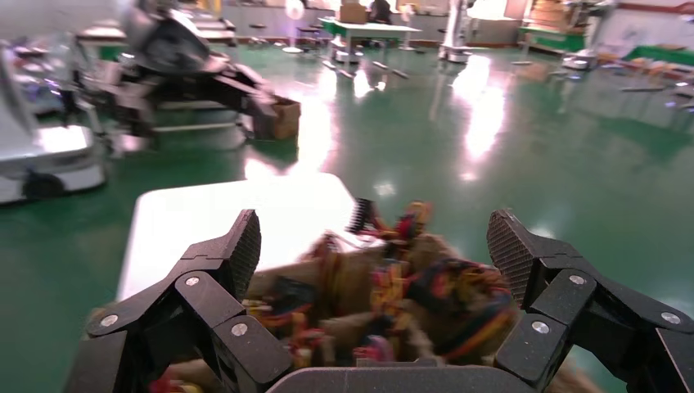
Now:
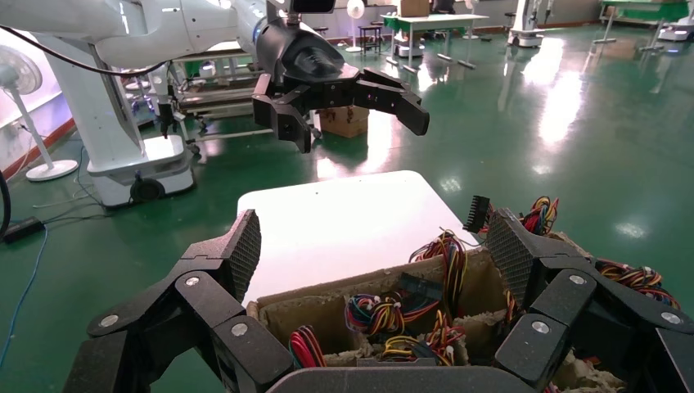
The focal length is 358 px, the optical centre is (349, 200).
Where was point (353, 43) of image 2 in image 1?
[292, 44]
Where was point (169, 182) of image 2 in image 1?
[72, 178]
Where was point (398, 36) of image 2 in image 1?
[335, 41]
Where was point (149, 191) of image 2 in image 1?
[45, 188]
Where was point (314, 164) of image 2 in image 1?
[242, 164]
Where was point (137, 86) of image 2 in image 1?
[38, 68]
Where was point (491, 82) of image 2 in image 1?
[423, 92]
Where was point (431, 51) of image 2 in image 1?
[368, 59]
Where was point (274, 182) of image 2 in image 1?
[198, 182]
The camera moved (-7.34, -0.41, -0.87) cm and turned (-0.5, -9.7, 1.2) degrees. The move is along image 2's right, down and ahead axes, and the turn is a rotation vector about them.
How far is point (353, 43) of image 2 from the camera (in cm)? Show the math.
In image 1: (292, 44)
Lens distortion: small
With the camera's turn undone = (292, 44) rotated by (0.5, 9.7, -1.2) degrees = (350, 43)
Parallax in x = 350 - 353 = -3 px, too small to triangulate
Depth ≈ 661.2 cm
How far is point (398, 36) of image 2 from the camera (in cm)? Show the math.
In image 1: (335, 41)
Lens distortion: small
With the camera's turn undone = (335, 41) rotated by (0.5, 9.7, -1.2) degrees = (393, 36)
Parallax in x = 393 - 398 = -5 px, too small to triangulate
Depth ≈ 607.9 cm
